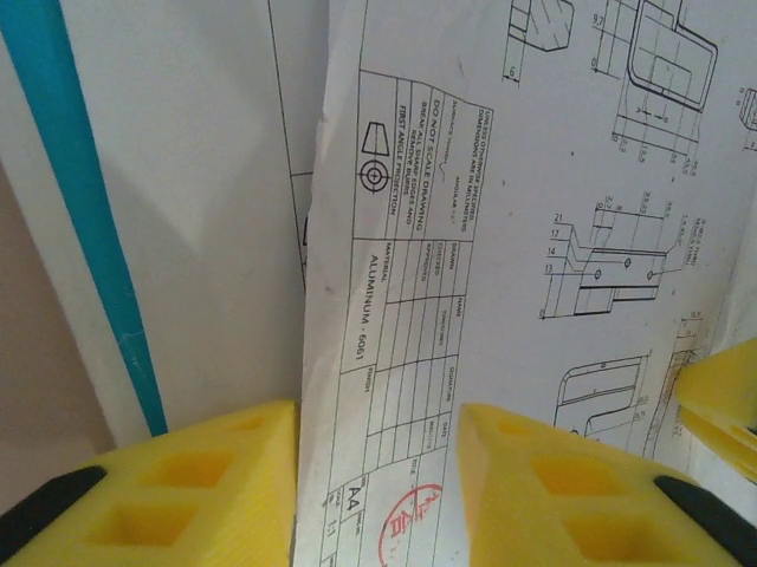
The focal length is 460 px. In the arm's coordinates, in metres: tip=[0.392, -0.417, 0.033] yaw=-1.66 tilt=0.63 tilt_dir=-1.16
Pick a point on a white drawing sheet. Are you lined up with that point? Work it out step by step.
White drawing sheet: pixel (537, 164)
Going straight down, the gripper lands at: (354, 402)
Offset right in the picture: about 0.056 m
Offset up in the picture: about 0.053 m
Picture right, in the arm's axes = (cos(yaw), sin(yaw)) = (cos(-1.66), sin(-1.66)) = (-0.089, -0.996)
Picture up, in the arm's axes = (-sin(yaw), cos(yaw)) = (0.996, -0.089)
Move = offset right * picture right + offset up * picture up = 0.056 * (-0.089, -0.996) + 0.053 * (0.996, -0.089) = (0.048, -0.060) m
Goal = tip + move = (0.392, -0.417) + (0.048, -0.060) = (0.440, -0.477) m
Distance to move = sqrt(0.048^2 + (-0.060)^2) = 0.077 m
Lined up (within 0.02 m)? 0.077 >= 0.02, so no
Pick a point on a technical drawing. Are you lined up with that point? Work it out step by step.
Technical drawing: pixel (539, 24)
Going straight down, the gripper lands at: (354, 402)
Offset right in the picture: about 0.053 m
Offset up in the picture: about 0.087 m
Picture right, in the arm's axes = (cos(yaw), sin(yaw)) = (cos(-1.66), sin(-1.66)) = (-0.089, -0.996)
Picture up, in the arm's axes = (-sin(yaw), cos(yaw)) = (0.996, -0.089)
Move = offset right * picture right + offset up * picture up = 0.053 * (-0.089, -0.996) + 0.087 * (0.996, -0.089) = (0.082, -0.061) m
Goal = tip + move = (0.392, -0.417) + (0.082, -0.061) = (0.474, -0.478) m
Distance to move = sqrt(0.082^2 + (-0.061)^2) = 0.102 m
Lined up (within 0.02 m)? 0.102 >= 0.02, so no
